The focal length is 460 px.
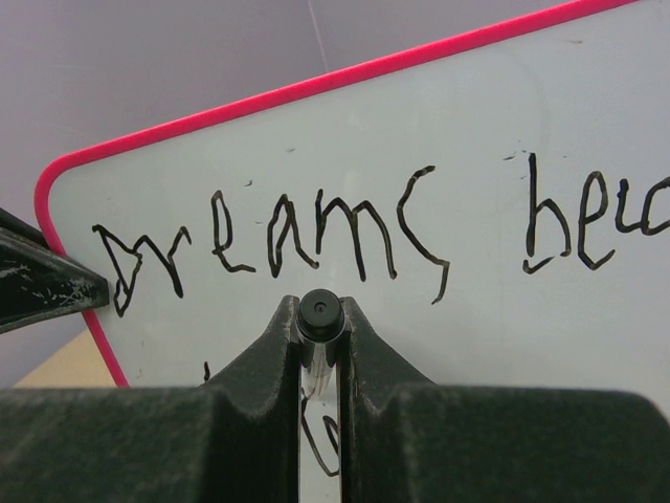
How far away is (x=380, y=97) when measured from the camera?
0.17 m

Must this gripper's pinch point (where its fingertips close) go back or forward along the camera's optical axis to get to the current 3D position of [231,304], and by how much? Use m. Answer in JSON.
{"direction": "forward", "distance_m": 0.053}

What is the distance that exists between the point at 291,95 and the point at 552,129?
0.10 m

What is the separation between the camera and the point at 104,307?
0.21m

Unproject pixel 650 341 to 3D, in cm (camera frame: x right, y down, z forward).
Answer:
(13.2, 3.7, 19.0)

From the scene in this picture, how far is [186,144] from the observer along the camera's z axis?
7.08 inches

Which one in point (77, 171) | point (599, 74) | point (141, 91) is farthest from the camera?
point (141, 91)

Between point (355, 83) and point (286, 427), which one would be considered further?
point (355, 83)

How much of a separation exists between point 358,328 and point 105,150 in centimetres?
13.5

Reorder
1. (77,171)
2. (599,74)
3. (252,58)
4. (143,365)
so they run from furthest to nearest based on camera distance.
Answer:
(252,58), (143,365), (77,171), (599,74)

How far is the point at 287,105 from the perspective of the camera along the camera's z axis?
0.17 meters

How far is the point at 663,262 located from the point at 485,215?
0.07 metres

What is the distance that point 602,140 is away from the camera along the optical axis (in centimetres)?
16.8

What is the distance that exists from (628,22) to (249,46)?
58.8cm

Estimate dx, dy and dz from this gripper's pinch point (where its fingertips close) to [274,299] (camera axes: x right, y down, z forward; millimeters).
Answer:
(-21, -7, 51)

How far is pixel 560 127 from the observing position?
16.8 centimetres

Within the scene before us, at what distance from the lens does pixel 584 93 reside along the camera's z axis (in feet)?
0.54

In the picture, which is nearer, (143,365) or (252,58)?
(143,365)

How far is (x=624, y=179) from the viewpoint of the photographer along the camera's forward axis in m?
0.17

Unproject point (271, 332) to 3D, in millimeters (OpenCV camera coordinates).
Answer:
(-16, 20, 111)

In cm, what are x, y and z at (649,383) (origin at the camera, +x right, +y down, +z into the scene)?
(13.6, 5.7, 19.7)

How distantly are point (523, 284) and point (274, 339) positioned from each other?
0.401ft

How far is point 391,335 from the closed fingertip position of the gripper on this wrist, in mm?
60

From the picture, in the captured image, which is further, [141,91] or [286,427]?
[141,91]

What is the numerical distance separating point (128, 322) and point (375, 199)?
12.7 cm

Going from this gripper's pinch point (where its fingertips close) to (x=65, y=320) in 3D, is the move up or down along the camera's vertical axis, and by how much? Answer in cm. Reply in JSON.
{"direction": "down", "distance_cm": 5.9}

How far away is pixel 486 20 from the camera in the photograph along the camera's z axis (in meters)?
0.54
